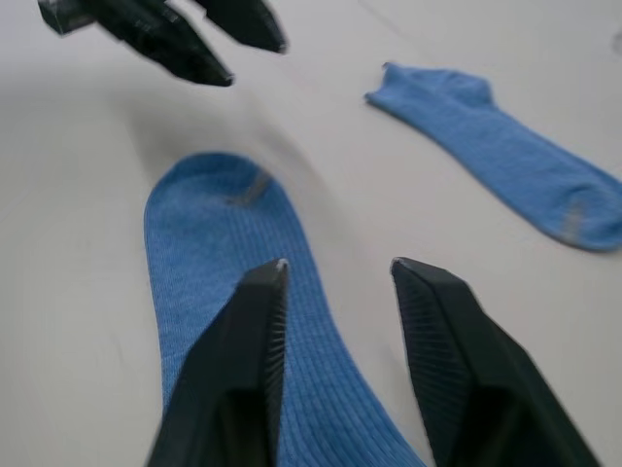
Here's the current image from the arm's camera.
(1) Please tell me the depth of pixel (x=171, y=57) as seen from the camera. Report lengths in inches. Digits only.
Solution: 6.2
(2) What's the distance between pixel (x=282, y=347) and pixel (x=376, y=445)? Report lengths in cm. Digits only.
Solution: 8.3
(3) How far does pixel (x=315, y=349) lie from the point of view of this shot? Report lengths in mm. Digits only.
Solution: 156
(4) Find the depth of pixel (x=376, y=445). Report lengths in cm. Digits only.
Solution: 13.4
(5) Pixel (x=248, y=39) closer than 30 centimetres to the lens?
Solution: yes
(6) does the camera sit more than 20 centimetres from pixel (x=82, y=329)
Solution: no
